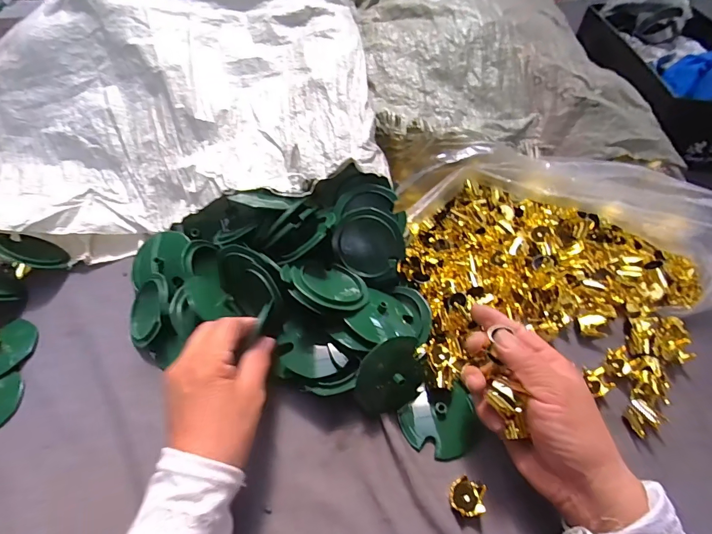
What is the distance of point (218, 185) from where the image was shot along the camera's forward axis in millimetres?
422

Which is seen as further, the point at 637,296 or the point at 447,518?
the point at 637,296

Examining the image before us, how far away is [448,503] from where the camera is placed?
12.56 inches

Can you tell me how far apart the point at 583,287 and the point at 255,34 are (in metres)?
0.53

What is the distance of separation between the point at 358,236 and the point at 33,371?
0.35 m

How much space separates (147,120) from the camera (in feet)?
1.63

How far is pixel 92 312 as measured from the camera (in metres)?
0.43

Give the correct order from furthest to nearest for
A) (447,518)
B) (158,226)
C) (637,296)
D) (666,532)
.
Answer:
(158,226), (637,296), (447,518), (666,532)

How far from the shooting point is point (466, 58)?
516 millimetres

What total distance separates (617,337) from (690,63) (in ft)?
1.40

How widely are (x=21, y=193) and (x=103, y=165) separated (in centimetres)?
9.4

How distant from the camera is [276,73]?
51.8cm

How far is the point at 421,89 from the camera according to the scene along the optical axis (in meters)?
0.50

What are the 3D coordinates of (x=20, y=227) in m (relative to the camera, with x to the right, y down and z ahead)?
(-0.371, -0.043, 0.433)

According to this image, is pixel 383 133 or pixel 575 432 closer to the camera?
pixel 575 432

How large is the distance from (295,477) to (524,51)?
567mm

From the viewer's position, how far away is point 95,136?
0.50m

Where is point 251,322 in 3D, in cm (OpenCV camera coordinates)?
(-8.8, 4.6, 32.9)

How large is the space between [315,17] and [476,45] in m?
0.22

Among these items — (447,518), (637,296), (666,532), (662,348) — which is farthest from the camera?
(637,296)

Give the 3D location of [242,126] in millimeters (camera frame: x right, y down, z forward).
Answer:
(-140, -173, 483)

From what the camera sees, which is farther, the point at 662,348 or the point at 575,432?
the point at 662,348

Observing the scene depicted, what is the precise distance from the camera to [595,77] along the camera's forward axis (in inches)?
20.82
